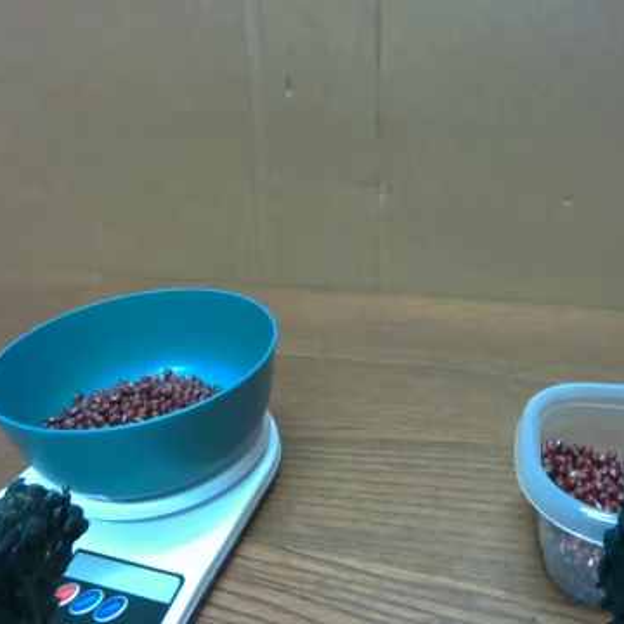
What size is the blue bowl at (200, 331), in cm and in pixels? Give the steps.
True size ≈ 13.4 cm
Edge pixels: (5, 429), (272, 363)
Size in pixels = √((272 - 5)² + (429 - 363)²) = 275 px
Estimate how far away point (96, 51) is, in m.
0.630
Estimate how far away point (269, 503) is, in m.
0.355
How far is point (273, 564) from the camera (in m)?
0.312
